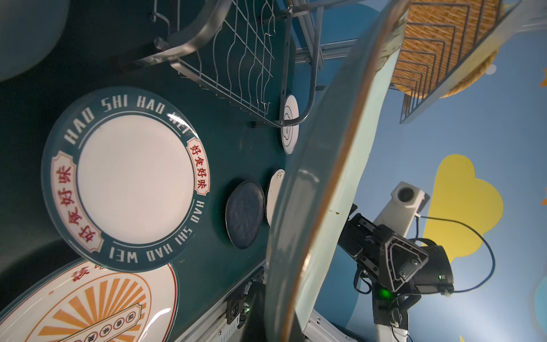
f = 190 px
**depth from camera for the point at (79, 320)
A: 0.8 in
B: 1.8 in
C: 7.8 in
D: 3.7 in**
C: 7.8 in

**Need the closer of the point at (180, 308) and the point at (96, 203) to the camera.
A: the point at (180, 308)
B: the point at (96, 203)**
B: the point at (96, 203)

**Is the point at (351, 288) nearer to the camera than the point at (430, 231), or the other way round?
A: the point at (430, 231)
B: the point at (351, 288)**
A: the point at (430, 231)

